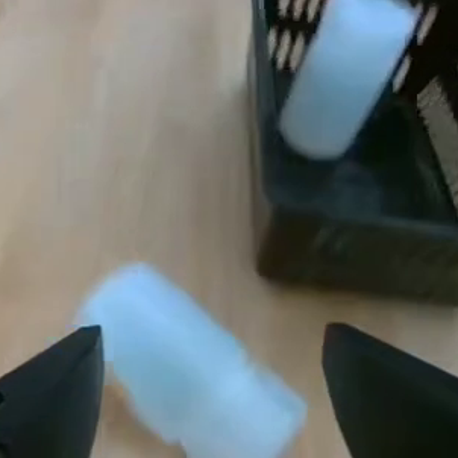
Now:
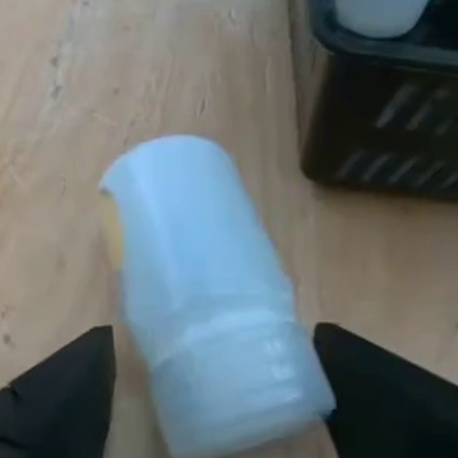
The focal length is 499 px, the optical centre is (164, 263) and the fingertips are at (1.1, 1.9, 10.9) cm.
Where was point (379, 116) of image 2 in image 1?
[311, 243]
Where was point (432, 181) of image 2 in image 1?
[353, 282]
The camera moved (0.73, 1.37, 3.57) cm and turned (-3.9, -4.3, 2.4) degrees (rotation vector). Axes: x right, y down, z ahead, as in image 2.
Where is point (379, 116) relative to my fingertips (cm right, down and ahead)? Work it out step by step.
Match in image 1: (311, 243)
Lens distortion: small
With the camera's turn undone = (311, 243) rotated by (3.9, 4.3, -2.4) degrees = (352, 201)
Disparity in y = 201 - 116 = 85 px
Pixels from centre = 201 - 263 = -62 px
Depth = (focal length * move down - pixels from centre * move ahead) / disparity = (499 * 1.37 - (-62) * 3.57) / 85 = (683.63 - (-221.34)) / 85 = 904.97 / 85 = 10.6 cm
Right of the camera = (x - centre x) * depth / focal length = (379 - 164) * 10.6 / 499 = 4.6 cm
Down from the camera = (y - centre y) * depth / focal length = (116 - 263) * 10.6 / 499 = -3.1 cm
From the fingertips = (right, down, depth) - fingertips = (4.6, -3.1, 10.6) - (1.1, 1.9, 10.9) = (3.5, -5.0, -0.3) cm
Between the fingers? no
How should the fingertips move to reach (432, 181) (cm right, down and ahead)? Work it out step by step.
Match in image 1: (353, 282)
Lens distortion: small
With the camera's turn undone = (353, 282) rotated by (3.9, 4.3, -2.4) degrees = (397, 239)
Disparity in y = 239 - 181 = 58 px
Pixels from centre = 239 - 263 = -24 px
Depth = (focal length * move down - pixels from centre * move ahead) / disparity = (499 * 1.37 - (-24) * 3.57) / 58 = (683.63 - (-85.68)) / 58 = 769.31 / 58 = 13.3 cm
Right of the camera = (x - centre x) * depth / focal length = (432 - 164) * 13.3 / 499 = 7.1 cm
Down from the camera = (y - centre y) * depth / focal length = (181 - 263) * 13.3 / 499 = -2.2 cm
From the fingertips = (right, down, depth) - fingertips = (7.1, -2.2, 13.3) - (1.1, 1.9, 10.9) = (6.0, -4.1, 2.4) cm
Between the fingers? no
